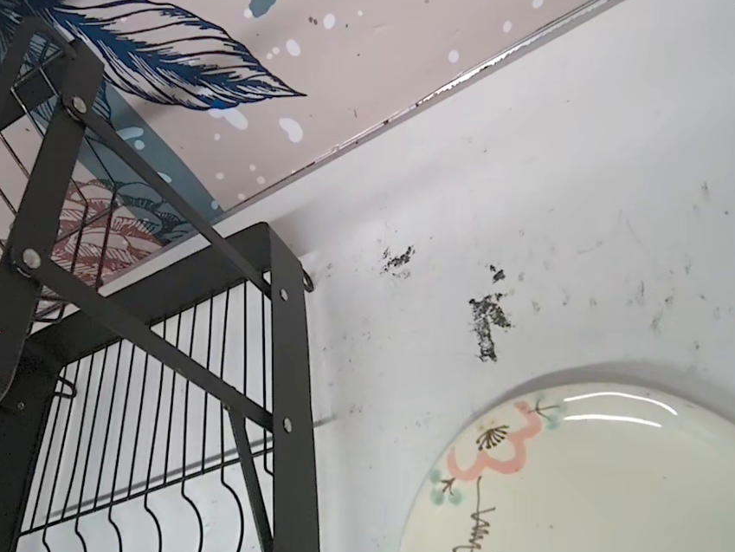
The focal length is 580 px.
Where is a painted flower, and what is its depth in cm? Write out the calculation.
Position in the image: (487, 447)
Edge pixels: (457, 478), (538, 413)
Apparent size = √((538 - 457)² + (478 - 413)²) = 104 px
Physical size ≈ 5.6 cm
Distance from the camera = focal length · physical size / apparent size = 580 · 5.6 / 104 = 31.2 cm
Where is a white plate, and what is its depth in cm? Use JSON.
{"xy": [597, 490], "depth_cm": 29.7}
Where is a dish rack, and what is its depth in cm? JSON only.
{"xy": [141, 508], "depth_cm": 44.1}
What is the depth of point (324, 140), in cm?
58.5
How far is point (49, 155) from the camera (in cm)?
25.4
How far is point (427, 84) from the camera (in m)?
0.55
